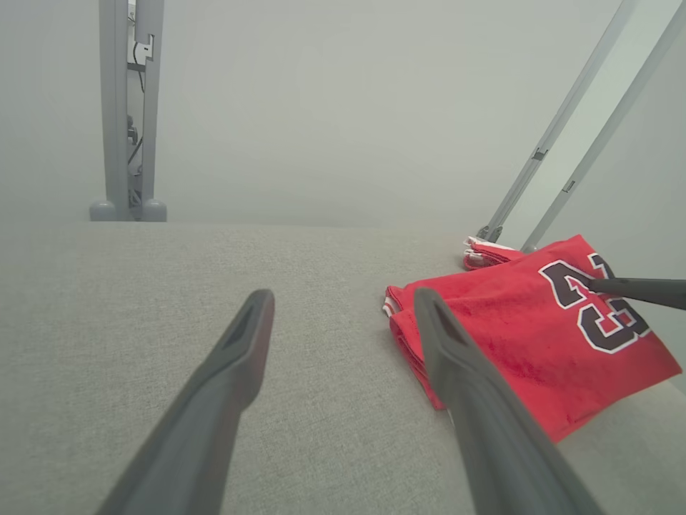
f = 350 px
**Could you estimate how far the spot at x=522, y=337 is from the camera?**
The spot at x=522, y=337 sits 29.6 cm from the camera.

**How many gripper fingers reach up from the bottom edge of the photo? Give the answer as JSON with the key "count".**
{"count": 2}

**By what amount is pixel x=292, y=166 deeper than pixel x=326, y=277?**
Along the optical axis, pixel x=292, y=166 lies beyond pixel x=326, y=277 by 33.3 cm.

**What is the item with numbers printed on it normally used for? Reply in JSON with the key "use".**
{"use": "being worn as clothing"}

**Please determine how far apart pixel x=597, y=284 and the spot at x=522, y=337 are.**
The straight-line distance between pixel x=597, y=284 and the spot at x=522, y=337 is 9.0 cm.

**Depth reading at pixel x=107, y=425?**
The depth of pixel x=107, y=425 is 18.9 cm.

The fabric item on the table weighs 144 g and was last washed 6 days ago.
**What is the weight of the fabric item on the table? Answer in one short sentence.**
The fabric item weighs 144 g.

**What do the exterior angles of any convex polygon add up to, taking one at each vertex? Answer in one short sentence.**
They add up to 360 degrees.

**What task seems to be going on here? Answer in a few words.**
Folding a jersey

